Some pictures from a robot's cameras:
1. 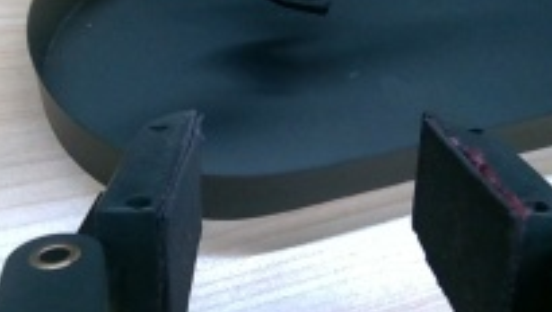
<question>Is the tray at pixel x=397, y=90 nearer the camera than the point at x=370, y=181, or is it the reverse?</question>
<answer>point at x=370, y=181</answer>
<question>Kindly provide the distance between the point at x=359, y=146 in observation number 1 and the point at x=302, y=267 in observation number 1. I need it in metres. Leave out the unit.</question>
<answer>0.059</answer>
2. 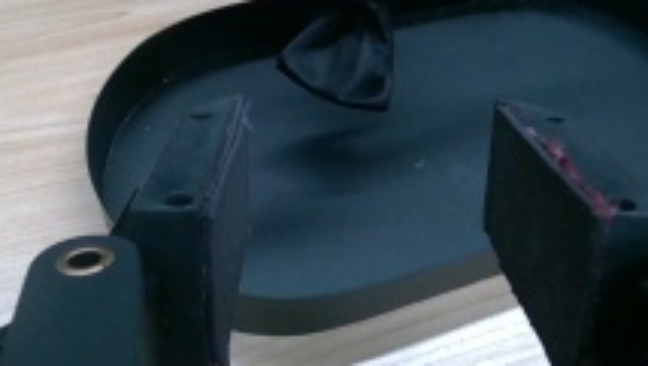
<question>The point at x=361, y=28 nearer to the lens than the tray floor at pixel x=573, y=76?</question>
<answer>yep</answer>
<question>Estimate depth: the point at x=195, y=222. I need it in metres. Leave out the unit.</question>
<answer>0.073</answer>
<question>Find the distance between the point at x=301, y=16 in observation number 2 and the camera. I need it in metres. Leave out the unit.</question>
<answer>0.314</answer>
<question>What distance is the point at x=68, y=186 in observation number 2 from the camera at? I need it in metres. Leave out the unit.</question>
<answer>0.272</answer>
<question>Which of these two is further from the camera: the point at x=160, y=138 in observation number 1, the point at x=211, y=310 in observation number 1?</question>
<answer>point at x=211, y=310 in observation number 1</answer>
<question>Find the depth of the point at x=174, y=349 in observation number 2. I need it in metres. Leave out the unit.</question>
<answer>0.079</answer>
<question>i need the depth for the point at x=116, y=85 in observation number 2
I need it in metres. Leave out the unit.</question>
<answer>0.274</answer>
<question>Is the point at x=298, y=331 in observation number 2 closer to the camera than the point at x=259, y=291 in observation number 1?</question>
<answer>nope</answer>
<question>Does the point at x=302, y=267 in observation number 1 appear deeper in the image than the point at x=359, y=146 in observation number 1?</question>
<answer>nope</answer>
